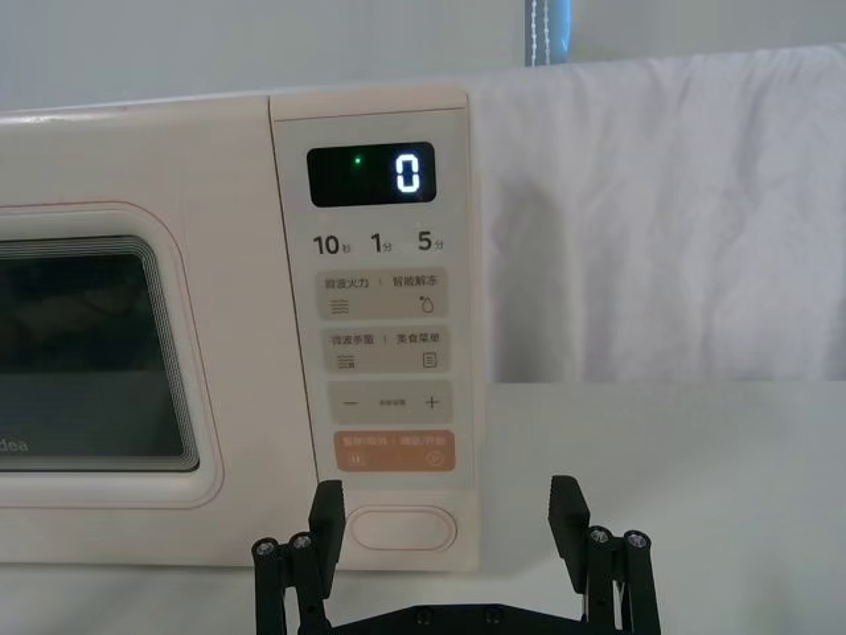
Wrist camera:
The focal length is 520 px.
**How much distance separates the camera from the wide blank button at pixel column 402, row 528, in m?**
0.27 m

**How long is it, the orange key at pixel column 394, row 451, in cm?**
6 cm

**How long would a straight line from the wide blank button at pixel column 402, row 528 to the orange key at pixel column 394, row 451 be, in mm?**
46 mm

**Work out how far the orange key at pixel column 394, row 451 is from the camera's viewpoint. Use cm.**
25 cm

